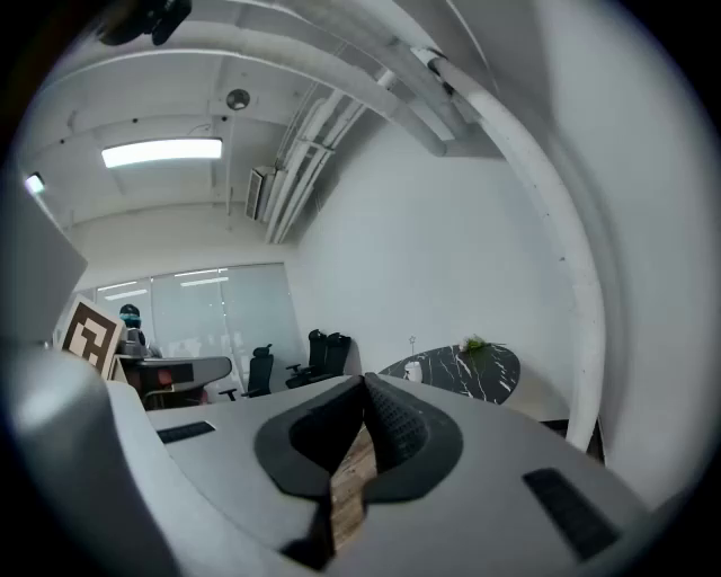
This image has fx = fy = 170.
Q: How far does the camera sit from the cup located at (415, 370) in meters? Digits only.
A: 0.82
Q: How far does the camera sit from the spot at (311, 134) in meters? Digits only.
A: 1.32
Q: How far does the camera sit from the spot at (268, 160) in meters? Digits only.
A: 2.09
Q: How far does the camera sit from the spot at (229, 196) in meters? Digits only.
A: 1.99
Q: How far does the camera sit from the spot at (276, 159) in meters? Digits only.
A: 1.81
